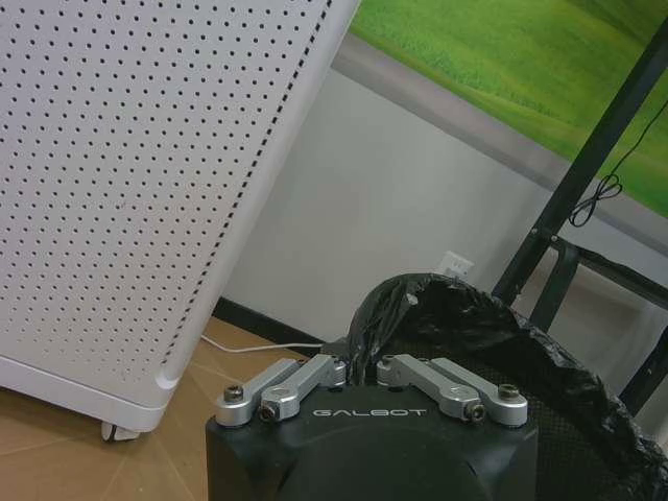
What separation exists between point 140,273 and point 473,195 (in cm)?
83.0

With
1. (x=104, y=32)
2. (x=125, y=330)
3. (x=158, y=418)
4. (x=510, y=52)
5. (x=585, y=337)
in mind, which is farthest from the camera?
(x=585, y=337)

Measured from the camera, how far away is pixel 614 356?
122.3 cm

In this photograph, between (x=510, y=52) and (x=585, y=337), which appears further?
(x=585, y=337)

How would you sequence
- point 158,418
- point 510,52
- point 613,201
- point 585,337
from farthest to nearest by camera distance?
point 585,337 → point 613,201 → point 510,52 → point 158,418

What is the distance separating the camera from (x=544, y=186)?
3.492 feet

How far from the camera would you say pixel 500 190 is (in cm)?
105.8

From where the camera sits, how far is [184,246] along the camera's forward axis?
0.506 meters

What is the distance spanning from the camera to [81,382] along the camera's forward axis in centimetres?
54.3

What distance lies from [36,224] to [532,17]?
1.076 meters

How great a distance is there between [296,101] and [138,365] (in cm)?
39.7

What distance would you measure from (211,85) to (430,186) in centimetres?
69.6

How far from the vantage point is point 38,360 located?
52.8 cm

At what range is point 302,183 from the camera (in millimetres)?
1018

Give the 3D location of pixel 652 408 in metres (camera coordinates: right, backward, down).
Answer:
(0.902, -1.161, 0.429)

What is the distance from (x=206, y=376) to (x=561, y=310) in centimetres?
96.9

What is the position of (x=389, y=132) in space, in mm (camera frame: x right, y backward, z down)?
(132, -999, -306)

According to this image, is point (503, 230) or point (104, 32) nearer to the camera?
point (104, 32)

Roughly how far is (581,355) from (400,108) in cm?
89.5

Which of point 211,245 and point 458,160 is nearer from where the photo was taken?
point 211,245

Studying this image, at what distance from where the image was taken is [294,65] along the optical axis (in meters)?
0.460

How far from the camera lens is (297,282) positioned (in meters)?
1.086

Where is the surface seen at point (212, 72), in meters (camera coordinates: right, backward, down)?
(-0.137, -0.455, -0.206)
